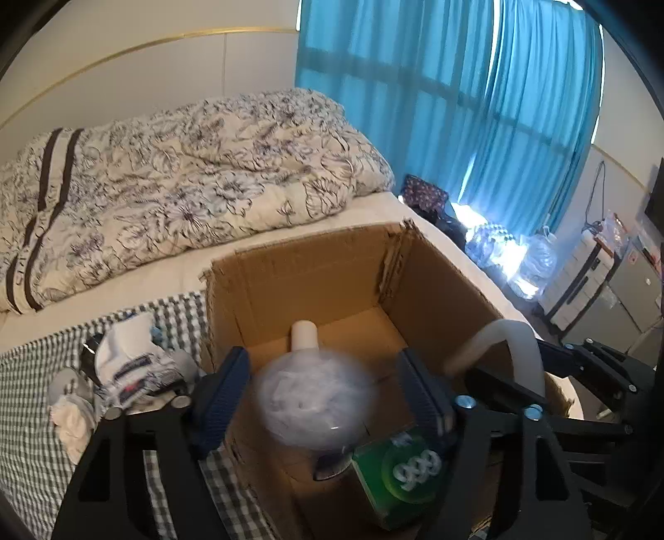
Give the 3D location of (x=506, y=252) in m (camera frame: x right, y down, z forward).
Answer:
(1.275, -0.226, 1.428)

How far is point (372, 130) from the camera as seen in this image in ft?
4.37

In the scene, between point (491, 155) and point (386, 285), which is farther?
point (491, 155)

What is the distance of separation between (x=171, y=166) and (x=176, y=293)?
419 mm

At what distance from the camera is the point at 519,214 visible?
1.52m

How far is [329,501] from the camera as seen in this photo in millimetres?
194

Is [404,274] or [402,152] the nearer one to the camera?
[404,274]

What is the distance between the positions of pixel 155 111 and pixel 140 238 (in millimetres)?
586

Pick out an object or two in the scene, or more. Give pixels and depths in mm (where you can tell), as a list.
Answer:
- floral duvet [187, 166]: 553 mm
- checked cloth [32, 416]
- cardboard box [307, 249]: 248 mm

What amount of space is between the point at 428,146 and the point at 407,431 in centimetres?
196.6

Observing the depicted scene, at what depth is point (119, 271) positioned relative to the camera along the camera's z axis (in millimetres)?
387

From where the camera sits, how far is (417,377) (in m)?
0.09

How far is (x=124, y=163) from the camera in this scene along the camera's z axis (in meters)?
0.51

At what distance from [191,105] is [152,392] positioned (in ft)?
2.66

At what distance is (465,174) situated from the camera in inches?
73.12

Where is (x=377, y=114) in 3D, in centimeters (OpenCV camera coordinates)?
(33.3, -101.5, 125.5)

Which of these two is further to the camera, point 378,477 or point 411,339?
point 411,339

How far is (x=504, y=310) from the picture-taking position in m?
0.39
